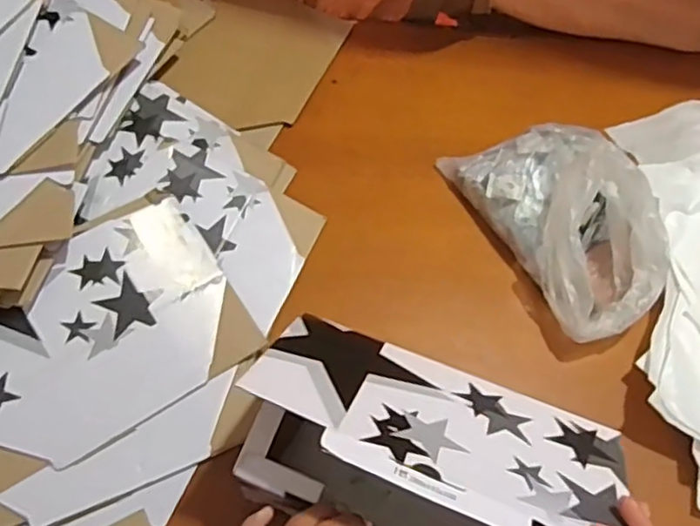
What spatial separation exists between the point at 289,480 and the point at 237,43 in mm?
600

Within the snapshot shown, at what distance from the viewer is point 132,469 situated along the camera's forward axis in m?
0.579

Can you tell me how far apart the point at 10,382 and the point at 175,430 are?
0.499 ft

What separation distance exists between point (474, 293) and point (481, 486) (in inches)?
11.71

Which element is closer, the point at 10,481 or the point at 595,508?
the point at 595,508

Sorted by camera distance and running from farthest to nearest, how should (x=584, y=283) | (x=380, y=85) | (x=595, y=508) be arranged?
1. (x=380, y=85)
2. (x=584, y=283)
3. (x=595, y=508)

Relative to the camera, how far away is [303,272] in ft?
2.286

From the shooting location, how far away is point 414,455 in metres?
0.421

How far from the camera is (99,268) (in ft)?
2.038

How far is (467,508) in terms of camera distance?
0.395 metres

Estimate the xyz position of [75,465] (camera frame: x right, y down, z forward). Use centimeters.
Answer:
(-24.4, 18.0, 56.8)

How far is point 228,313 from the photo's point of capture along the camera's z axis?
63.9 cm

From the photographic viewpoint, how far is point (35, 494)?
21.78 inches

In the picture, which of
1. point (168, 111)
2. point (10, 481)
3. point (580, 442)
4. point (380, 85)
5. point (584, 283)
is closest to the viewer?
point (580, 442)

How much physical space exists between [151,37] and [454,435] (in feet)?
1.863

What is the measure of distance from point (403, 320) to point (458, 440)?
224mm

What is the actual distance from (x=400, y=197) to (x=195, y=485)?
1.221 ft

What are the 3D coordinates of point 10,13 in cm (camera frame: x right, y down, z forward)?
(-34.9, -25.6, 65.6)

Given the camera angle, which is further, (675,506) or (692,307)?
(692,307)

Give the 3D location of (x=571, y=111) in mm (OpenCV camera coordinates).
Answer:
(309, -211, 891)

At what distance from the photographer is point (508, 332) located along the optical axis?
2.190 feet

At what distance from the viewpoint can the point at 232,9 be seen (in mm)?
876

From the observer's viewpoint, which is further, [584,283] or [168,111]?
[168,111]
